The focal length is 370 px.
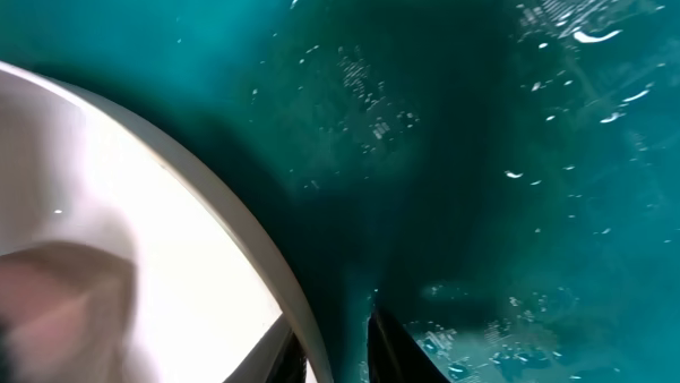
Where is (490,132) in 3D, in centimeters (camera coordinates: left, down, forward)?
(-3.1, -1.2, 7.6)

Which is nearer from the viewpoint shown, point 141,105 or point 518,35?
point 518,35

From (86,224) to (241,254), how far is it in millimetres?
51

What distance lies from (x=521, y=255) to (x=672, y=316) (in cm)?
3.3

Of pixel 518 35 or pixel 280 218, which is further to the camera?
pixel 280 218

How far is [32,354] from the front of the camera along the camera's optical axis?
0.306ft

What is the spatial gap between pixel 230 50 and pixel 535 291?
0.293 ft

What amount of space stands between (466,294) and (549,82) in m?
0.05

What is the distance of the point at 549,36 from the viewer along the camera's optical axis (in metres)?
0.07

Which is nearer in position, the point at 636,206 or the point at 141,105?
the point at 636,206

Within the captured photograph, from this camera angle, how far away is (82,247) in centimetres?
10.9

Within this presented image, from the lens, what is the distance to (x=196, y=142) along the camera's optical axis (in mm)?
93

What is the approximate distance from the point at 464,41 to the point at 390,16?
15 mm

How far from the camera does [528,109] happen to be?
0.238ft

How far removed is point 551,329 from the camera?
8.6 centimetres

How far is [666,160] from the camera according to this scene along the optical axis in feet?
0.23

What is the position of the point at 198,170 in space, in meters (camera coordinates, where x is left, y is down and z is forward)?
(0.035, -0.005, 0.090)

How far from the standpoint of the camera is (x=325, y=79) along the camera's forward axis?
0.264ft

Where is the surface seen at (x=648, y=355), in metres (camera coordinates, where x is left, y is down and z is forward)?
(-0.069, 0.037, 0.083)

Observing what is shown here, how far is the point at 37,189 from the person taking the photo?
4.21 inches

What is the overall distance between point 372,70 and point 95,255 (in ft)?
0.32
